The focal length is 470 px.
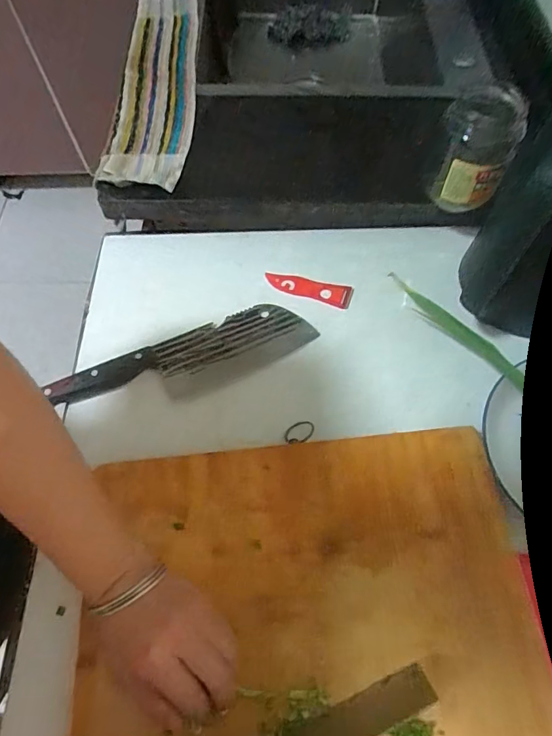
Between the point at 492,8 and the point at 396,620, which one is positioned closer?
the point at 396,620

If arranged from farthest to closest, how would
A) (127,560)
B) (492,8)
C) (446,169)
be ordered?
(492,8)
(446,169)
(127,560)

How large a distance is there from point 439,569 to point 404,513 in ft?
0.171

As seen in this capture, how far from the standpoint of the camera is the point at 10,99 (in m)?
1.358

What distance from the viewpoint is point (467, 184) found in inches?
19.29

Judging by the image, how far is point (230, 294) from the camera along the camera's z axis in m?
0.562

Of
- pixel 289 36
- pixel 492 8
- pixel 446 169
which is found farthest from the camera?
pixel 289 36

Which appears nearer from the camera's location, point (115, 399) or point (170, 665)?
point (170, 665)

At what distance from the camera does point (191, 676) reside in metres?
0.327

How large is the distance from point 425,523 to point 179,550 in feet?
0.711

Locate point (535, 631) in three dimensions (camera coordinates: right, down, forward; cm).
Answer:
(20.4, 20.7, 37.2)

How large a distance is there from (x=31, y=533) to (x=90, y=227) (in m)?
1.526

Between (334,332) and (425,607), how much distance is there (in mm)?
287

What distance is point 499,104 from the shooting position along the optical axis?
45.5 cm

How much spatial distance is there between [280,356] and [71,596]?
30.5cm

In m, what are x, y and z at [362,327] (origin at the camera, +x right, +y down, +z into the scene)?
(0.098, -0.047, 0.539)

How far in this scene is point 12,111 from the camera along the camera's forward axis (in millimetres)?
1388

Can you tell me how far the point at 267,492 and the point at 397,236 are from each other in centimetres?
36.6

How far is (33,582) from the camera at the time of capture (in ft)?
1.403

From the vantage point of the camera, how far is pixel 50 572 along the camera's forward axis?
16.83 inches

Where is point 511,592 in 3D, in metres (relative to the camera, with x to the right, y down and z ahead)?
(0.191, 0.182, 0.383)

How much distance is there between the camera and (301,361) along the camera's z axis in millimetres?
523
